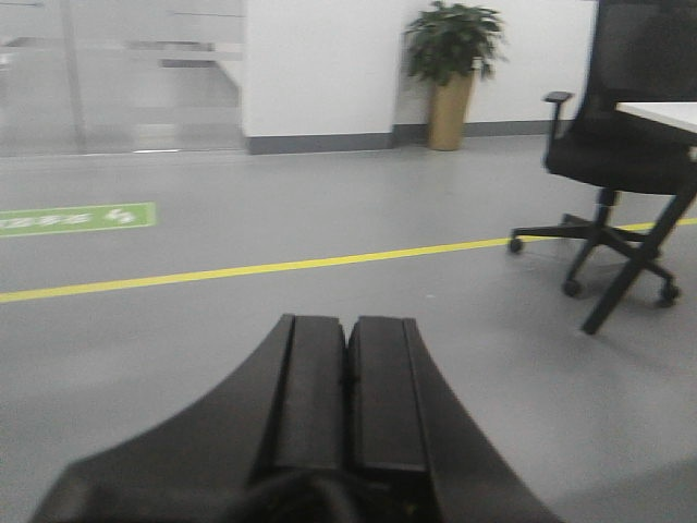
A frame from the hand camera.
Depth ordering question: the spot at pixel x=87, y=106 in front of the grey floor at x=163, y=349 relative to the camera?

No

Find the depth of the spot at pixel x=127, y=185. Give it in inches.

Its depth is about 106 inches.

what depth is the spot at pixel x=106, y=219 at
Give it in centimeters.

About 230 centimeters from the camera.

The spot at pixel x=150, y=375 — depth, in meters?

Close to 1.41 meters.

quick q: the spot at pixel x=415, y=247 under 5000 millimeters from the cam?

Yes

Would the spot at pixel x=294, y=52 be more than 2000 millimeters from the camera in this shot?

Yes

